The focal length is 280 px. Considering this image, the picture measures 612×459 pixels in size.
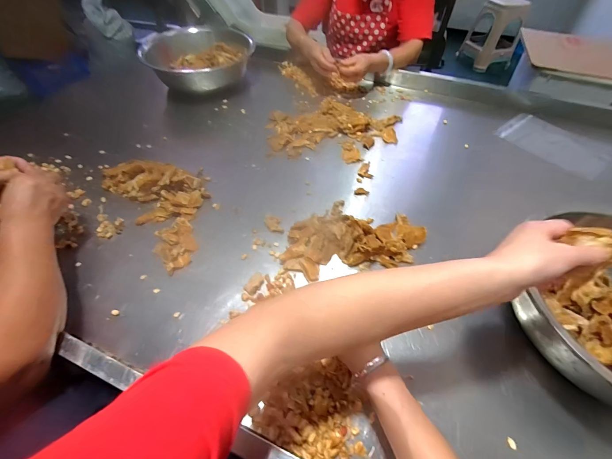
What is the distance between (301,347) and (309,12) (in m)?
1.151

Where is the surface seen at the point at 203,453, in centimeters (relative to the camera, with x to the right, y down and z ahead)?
(-5.8, 12.6, 15.7)

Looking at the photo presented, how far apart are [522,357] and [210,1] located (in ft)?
9.600

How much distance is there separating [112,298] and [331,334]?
458 millimetres

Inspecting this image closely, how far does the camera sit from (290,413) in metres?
0.361

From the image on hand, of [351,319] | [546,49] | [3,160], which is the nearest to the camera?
[351,319]

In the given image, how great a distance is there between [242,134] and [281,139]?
0.469 ft

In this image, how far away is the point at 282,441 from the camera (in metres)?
0.354

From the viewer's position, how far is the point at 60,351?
1.268 ft

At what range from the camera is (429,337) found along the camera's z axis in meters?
0.450

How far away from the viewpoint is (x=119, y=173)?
68.3 centimetres

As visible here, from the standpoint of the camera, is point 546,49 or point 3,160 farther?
point 546,49

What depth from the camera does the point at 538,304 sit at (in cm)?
36.9

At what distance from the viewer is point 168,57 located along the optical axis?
3.181 feet

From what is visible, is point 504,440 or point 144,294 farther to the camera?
point 144,294

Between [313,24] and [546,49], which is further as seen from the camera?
[546,49]

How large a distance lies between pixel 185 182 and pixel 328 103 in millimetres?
494

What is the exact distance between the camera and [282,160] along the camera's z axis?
73.7 cm

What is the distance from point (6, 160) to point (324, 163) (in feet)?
2.157

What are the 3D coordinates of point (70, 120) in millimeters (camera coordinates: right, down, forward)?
(-930, -433, 1100)

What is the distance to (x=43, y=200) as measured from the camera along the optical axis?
0.478 metres

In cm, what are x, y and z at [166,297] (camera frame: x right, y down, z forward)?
(-25.0, 12.3, 49.9)

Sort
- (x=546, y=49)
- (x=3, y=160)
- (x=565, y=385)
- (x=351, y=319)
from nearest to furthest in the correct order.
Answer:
(x=351, y=319), (x=565, y=385), (x=3, y=160), (x=546, y=49)
